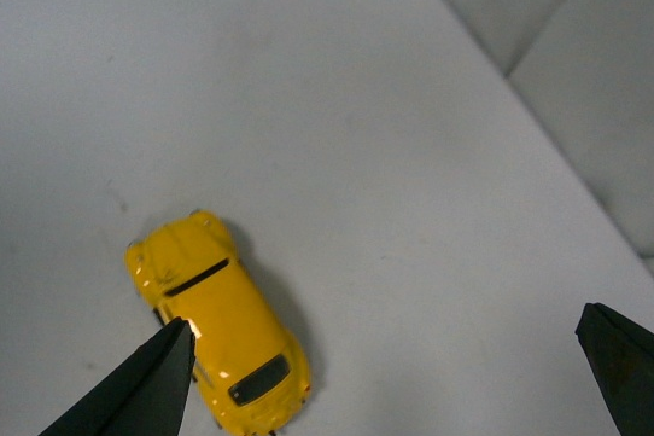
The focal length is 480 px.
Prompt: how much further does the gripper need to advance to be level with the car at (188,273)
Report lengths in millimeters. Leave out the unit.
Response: 108

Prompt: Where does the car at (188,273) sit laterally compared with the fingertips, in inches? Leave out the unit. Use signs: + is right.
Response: -2.9

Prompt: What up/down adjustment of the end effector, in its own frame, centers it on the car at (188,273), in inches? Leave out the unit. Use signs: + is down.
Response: 2.7

